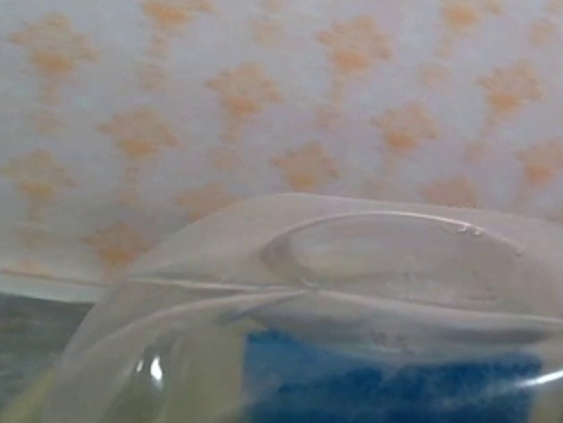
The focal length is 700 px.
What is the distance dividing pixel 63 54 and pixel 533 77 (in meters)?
0.38

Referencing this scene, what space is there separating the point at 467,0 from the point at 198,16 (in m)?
0.20

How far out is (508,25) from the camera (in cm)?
53.6

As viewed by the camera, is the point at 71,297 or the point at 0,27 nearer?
the point at 0,27

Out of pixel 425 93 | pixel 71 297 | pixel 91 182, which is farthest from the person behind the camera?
pixel 71 297

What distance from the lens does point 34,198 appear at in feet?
2.04

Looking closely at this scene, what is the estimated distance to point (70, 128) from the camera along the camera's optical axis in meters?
0.58

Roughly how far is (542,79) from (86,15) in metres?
0.37

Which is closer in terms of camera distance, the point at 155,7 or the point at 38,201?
the point at 155,7

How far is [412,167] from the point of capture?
62.6cm

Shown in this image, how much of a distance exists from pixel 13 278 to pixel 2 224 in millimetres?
52

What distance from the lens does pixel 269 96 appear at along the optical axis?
570mm

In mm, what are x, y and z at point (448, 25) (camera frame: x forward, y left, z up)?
(534, -131, 146)

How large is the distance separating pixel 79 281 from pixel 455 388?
25.28 inches

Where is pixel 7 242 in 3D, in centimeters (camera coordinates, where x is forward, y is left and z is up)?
(65.2, 24.1, -2.7)

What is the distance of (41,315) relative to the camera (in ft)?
2.06

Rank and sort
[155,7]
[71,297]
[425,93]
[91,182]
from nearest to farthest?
[155,7] → [425,93] → [91,182] → [71,297]

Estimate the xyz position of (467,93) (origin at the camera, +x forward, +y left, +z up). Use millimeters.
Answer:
(576, -158, 100)

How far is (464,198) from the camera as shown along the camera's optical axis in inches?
25.67

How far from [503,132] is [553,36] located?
0.10 m

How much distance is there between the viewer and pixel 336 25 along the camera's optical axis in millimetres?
531

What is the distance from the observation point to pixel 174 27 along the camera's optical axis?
0.53 metres
